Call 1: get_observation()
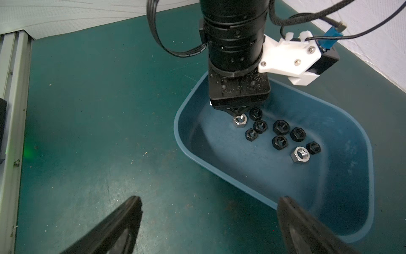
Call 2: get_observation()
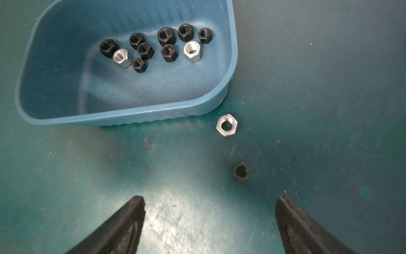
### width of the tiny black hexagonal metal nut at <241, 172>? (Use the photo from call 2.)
~0.019 metres

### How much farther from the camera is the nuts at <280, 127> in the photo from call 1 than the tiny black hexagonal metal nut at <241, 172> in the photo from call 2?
0.093 metres

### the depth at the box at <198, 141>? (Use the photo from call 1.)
~0.246 metres

